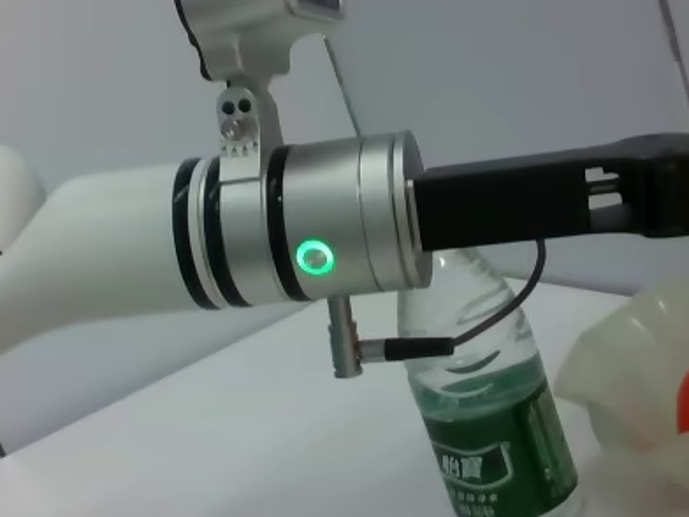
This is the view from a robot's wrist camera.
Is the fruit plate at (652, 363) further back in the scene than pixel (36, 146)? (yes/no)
no

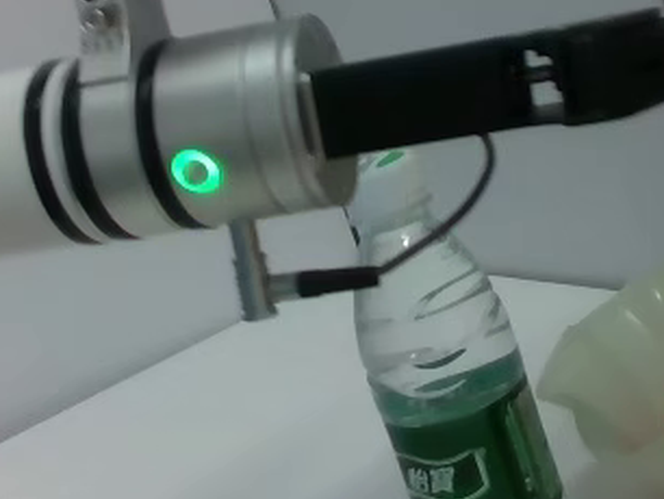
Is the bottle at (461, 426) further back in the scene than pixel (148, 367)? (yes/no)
no

